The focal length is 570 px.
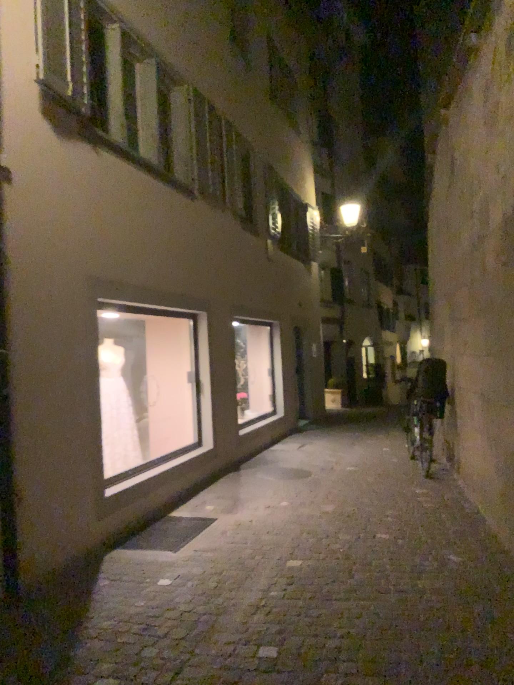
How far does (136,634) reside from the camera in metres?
3.18

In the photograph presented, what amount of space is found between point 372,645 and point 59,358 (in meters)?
2.93

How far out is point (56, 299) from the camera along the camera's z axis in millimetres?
4398

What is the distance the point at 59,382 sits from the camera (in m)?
4.39

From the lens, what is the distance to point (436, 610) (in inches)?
125

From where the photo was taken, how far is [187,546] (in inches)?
178

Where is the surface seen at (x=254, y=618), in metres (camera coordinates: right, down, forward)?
(-0.01, 1.62, 3.28)

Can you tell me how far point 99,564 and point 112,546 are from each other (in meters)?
0.43

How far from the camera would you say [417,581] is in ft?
11.7

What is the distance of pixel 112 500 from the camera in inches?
195

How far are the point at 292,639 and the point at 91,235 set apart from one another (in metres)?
3.42

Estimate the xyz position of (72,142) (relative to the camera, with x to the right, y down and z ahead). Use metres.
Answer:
(-1.50, -1.58, 4.69)

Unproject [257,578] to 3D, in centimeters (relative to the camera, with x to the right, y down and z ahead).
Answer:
(1, 162, 383)

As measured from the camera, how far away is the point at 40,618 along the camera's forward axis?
11.1 feet

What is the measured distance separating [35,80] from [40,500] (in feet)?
9.92

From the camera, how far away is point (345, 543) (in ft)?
14.3
